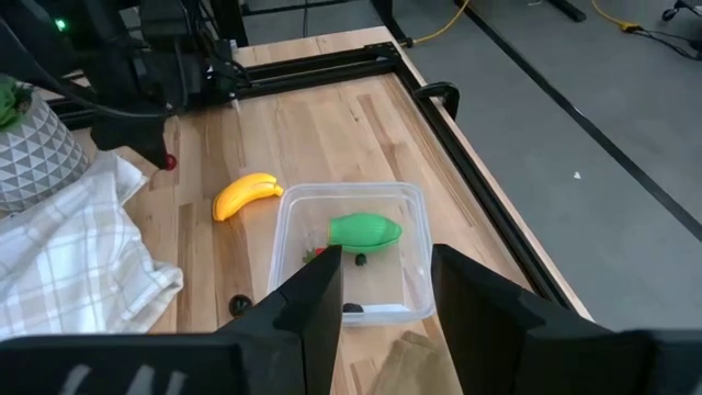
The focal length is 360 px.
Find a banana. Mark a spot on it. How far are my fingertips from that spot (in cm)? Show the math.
Where the fingertips would meet: pixel (392, 258), depth ≈ 10.9 cm
Banana: pixel (257, 185), depth ≈ 48.9 cm
Ahead = object depth - fingertip depth = 48.9 - 10.9 = 38.0 cm
Right of the fingertips ≈ -14.9 cm
Down from the fingertips ≈ -3.5 cm
Total distance = √(ahead² + right² + down²) = √(38.0² + (-14.9)² + (-3.5)²) = 41.0 cm
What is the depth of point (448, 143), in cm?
56.3
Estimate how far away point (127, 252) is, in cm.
41.8
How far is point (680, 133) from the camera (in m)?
1.863
